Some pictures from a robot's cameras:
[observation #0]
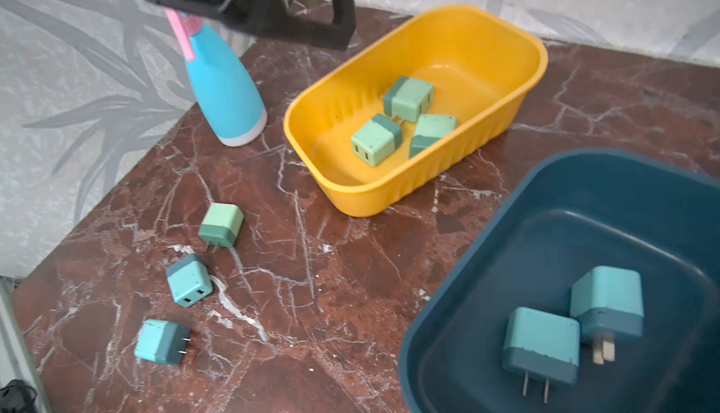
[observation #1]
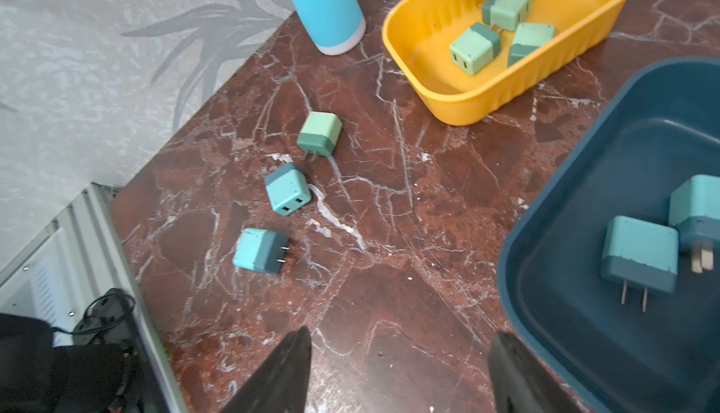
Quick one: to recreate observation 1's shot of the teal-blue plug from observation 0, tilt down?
yes
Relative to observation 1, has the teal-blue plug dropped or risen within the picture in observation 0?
dropped
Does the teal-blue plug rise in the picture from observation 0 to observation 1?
yes
